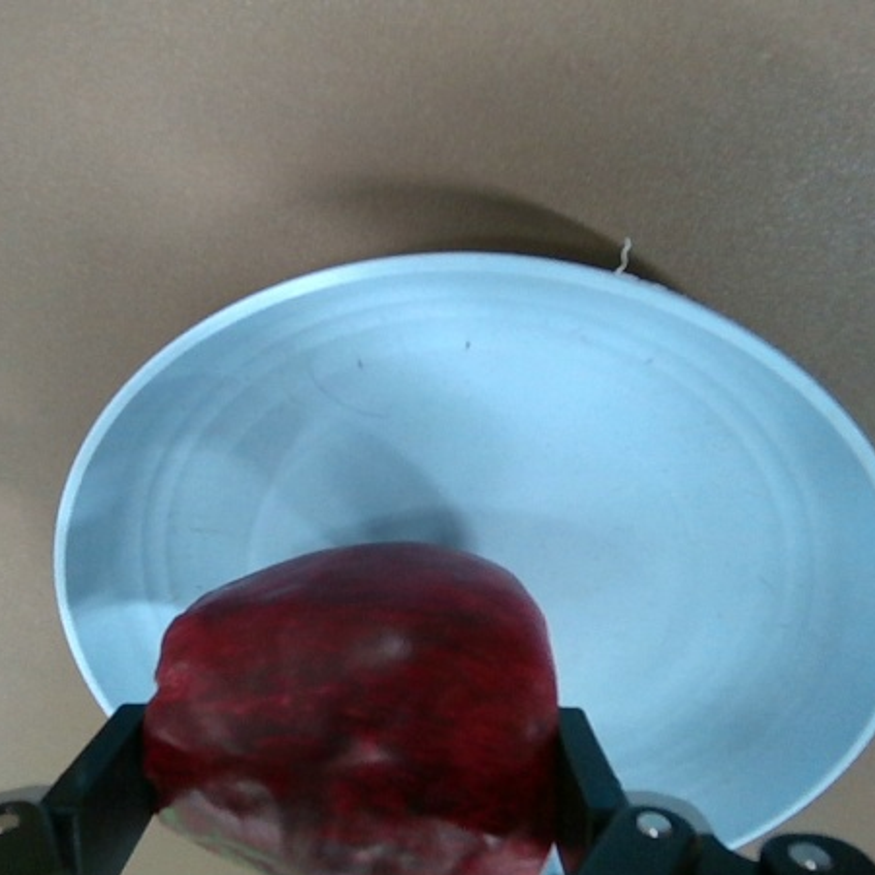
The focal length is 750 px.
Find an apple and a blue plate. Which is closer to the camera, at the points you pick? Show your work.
Apple: at (356, 745), depth ≈ 12.6 cm
Blue plate: at (703, 447), depth ≈ 16.6 cm
Compare the depths: 12.6 < 16.6
Closer to the camera: apple
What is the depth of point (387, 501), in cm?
18.8
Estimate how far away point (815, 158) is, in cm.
13.8
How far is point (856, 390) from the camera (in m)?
0.162
